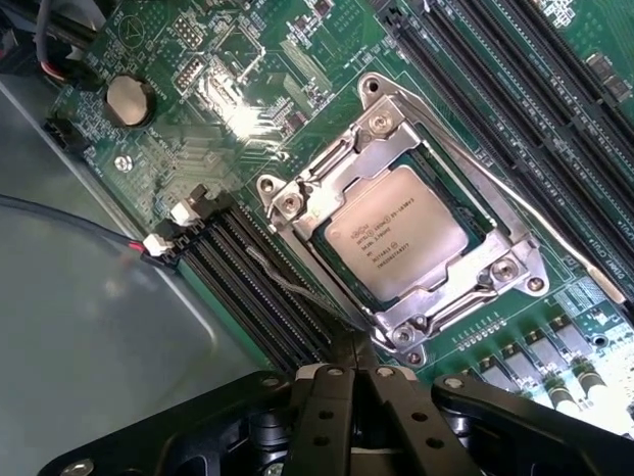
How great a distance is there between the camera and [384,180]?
0.147 meters

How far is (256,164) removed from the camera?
0.167m

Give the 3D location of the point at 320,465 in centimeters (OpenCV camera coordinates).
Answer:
(0.1, 4.0, 7.0)

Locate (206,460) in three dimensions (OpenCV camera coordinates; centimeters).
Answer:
(-2.4, 4.9, 8.8)

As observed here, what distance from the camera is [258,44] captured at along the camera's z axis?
0.506ft

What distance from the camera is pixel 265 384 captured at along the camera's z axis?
0.346ft

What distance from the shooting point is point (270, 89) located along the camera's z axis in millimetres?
157

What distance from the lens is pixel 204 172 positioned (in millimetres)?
174

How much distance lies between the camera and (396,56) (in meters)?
0.142

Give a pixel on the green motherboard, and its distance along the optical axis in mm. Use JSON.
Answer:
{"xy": [248, 73], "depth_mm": 158}

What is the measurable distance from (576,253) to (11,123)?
0.233m

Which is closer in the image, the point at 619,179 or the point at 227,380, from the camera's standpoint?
the point at 619,179

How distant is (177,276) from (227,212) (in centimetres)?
4.3

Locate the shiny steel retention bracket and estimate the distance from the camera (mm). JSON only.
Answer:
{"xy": [440, 297], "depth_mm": 154}

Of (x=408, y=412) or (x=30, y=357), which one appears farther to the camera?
(x=30, y=357)

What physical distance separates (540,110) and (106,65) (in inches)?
6.86

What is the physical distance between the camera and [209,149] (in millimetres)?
171

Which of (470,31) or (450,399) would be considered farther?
(470,31)

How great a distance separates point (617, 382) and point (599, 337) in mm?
20
